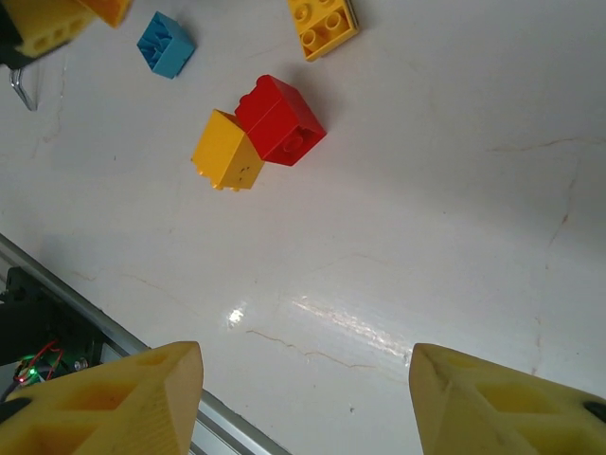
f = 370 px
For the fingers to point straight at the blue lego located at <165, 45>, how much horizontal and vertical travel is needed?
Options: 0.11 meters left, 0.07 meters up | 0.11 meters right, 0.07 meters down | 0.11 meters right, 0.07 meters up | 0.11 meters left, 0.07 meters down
0.11 meters left, 0.07 meters up
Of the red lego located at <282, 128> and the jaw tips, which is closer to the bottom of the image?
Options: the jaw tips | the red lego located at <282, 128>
the jaw tips
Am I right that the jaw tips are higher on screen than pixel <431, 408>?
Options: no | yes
yes
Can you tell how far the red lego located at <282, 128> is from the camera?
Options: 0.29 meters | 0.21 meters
0.21 meters
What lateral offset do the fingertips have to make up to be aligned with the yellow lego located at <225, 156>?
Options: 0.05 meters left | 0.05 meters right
0.05 meters left
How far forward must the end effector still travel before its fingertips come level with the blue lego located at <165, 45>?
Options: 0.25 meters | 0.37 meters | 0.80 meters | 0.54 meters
0.25 meters
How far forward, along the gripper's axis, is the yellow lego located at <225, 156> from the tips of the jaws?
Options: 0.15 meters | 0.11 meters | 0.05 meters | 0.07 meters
0.15 meters
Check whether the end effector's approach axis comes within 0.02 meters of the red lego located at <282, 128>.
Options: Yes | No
No
